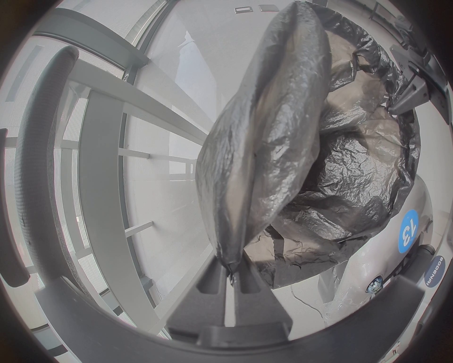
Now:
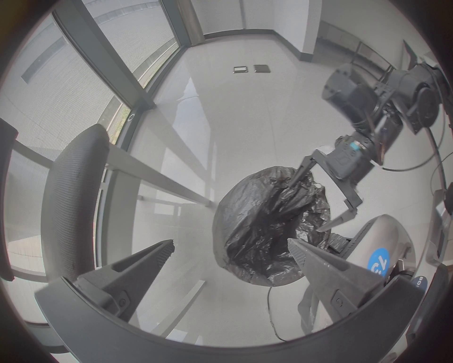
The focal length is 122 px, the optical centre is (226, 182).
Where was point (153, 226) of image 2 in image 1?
[164, 183]
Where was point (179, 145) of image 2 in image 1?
[181, 93]
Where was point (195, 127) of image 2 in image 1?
[197, 71]
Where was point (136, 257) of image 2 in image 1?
on the gripper
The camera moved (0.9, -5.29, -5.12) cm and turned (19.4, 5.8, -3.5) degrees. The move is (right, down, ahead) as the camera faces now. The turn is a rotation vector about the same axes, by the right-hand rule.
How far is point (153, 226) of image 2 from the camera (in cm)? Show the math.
Same point in image 1: (164, 183)
Lens distortion: too large to triangulate
Depth by eye ≈ 50.1 cm
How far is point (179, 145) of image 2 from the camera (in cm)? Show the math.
Same point in image 1: (181, 93)
Lens distortion: too large to triangulate
Depth by eye ≈ 60.5 cm
